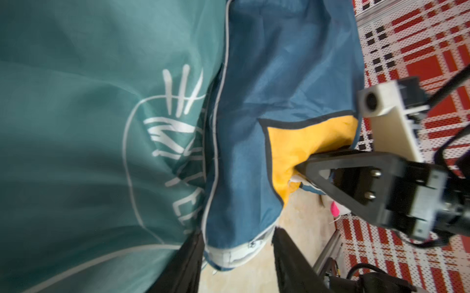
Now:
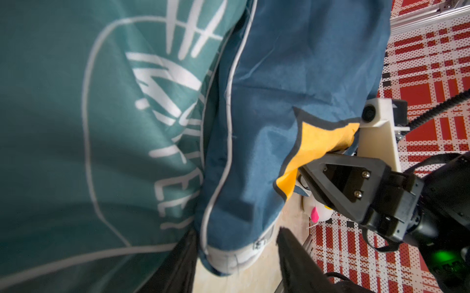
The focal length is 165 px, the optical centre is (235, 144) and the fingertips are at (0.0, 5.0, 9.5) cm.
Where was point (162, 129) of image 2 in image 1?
[171, 165]
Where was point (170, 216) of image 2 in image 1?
[187, 225]
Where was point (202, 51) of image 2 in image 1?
[191, 109]
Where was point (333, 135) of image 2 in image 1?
[307, 133]
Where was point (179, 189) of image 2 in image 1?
[190, 205]
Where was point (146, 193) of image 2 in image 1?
[169, 212]
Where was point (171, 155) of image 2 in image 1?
[177, 183]
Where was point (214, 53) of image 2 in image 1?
[200, 107]
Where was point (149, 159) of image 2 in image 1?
[165, 188]
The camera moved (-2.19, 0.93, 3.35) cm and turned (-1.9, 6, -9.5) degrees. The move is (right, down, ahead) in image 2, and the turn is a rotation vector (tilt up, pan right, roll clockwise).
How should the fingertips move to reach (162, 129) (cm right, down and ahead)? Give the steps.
In image 1: (171, 165)
Lens distortion: small, but non-square pixels can throw off triangulation
Depth by eye: about 8.1 cm
Right of the camera = (x - centre x) * depth / focal length = (162 - 235) * 8.1 / 165 = -3.6 cm
Down from the camera = (y - centre y) * depth / focal length = (129 - 144) * 8.1 / 165 = -0.7 cm
From the fingertips = (right, down, depth) - fingertips = (-3.6, -0.7, 8.1) - (0.0, 5.0, 9.5) = (-3.6, -5.7, -1.4) cm
Between the fingers? no
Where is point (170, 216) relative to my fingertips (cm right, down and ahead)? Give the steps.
In image 1: (187, 225)
Lens distortion: small, but non-square pixels can throw off triangulation
Depth by eye: about 9.2 cm
Right of the camera: about -3.7 cm
Down from the camera: about 3.8 cm
From the fingertips = (right, down, depth) - fingertips = (-3.7, 3.8, 9.2) - (0.0, 5.0, 9.5) = (-3.7, -1.2, -0.3) cm
Between the fingers? maybe
